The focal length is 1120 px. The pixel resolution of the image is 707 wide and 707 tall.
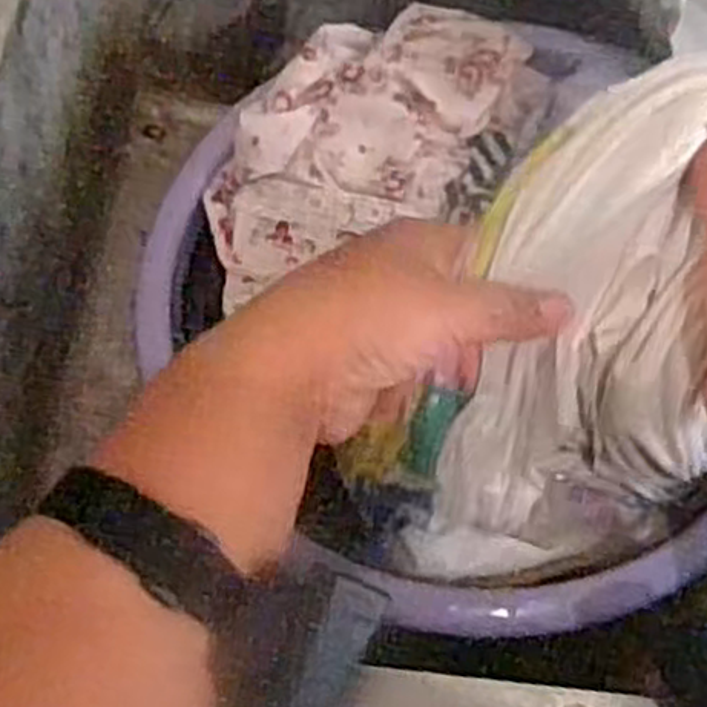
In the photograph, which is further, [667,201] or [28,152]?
[28,152]

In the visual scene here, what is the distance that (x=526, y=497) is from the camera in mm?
511

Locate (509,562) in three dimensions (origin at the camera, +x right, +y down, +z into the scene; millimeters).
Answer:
(74, 99, 523)

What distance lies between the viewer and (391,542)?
519 millimetres

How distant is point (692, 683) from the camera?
479 millimetres

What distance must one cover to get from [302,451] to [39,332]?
278mm

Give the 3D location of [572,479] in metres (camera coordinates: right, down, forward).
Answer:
(0.107, 0.061, 0.539)

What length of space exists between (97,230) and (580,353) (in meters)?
0.36

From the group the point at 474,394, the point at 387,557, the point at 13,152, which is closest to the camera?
the point at 474,394

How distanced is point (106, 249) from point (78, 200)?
0.05m

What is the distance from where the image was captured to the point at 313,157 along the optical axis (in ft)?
1.91

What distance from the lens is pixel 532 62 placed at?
0.60 m

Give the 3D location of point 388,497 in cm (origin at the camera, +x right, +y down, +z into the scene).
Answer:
(1.6, 6.6, 50.3)

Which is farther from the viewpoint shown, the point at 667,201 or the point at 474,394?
the point at 474,394

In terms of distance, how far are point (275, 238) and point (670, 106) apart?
23.7cm

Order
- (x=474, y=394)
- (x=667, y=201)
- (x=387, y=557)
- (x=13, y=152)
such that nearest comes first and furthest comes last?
(x=667, y=201) → (x=474, y=394) → (x=387, y=557) → (x=13, y=152)

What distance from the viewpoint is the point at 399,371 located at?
40.2 cm

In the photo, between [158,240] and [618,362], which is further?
[158,240]

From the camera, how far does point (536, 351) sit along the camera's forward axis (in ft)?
1.49

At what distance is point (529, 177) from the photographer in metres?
0.42

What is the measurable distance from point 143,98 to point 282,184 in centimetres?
20.4

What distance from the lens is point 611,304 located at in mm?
427

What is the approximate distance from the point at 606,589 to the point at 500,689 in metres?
0.10
